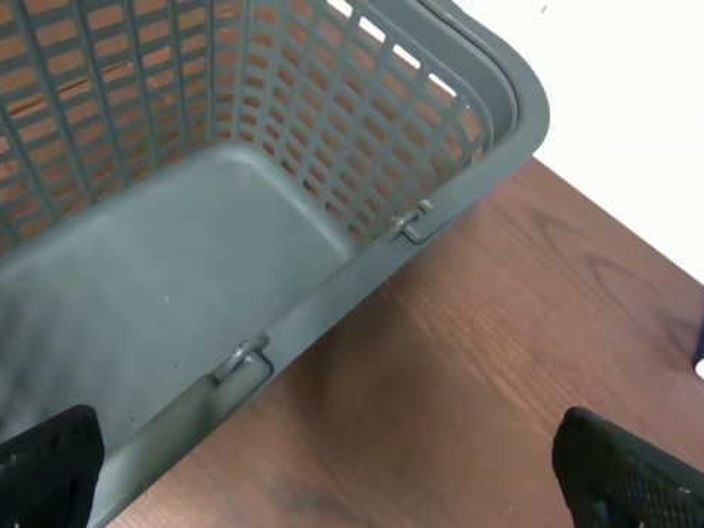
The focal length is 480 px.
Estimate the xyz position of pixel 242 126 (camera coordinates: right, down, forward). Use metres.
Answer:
(-0.116, -0.145, 0.498)

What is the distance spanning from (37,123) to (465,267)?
44.4 cm

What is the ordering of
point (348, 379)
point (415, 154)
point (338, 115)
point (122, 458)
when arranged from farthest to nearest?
point (348, 379)
point (338, 115)
point (415, 154)
point (122, 458)

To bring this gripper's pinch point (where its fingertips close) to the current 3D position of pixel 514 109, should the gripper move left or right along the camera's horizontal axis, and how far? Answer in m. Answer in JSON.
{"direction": "right", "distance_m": 0.104}

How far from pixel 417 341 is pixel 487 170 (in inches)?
11.22

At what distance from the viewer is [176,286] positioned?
0.437 meters

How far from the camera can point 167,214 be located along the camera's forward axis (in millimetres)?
468

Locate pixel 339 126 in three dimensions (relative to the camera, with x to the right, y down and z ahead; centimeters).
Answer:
(-1.2, -12.2, 42.5)

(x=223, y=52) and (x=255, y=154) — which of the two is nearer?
(x=223, y=52)

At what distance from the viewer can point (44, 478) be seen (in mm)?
76

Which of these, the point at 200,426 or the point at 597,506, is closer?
the point at 597,506

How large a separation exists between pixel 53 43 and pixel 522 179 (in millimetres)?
561

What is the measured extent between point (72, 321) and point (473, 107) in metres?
0.367

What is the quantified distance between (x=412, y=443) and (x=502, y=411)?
10.5 cm

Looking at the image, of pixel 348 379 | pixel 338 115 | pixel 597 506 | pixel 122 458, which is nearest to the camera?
pixel 597 506

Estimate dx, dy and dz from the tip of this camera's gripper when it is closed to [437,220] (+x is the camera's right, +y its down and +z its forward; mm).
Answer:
(47, -54, 133)

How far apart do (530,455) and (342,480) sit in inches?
7.59

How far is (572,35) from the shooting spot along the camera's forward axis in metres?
0.571

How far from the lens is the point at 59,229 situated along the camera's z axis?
1.379 feet

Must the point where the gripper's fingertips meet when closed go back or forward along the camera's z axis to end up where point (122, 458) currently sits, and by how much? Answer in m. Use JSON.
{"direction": "forward", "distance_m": 0.056}

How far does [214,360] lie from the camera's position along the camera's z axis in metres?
0.416

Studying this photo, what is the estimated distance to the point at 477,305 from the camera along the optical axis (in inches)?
21.43

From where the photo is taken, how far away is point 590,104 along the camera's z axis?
1.985 ft

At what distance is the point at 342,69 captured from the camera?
1.267 ft

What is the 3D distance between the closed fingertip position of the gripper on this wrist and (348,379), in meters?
0.377

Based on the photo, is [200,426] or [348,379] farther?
[348,379]

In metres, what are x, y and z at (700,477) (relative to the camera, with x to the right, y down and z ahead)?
(0.048, 0.029, 0.067)
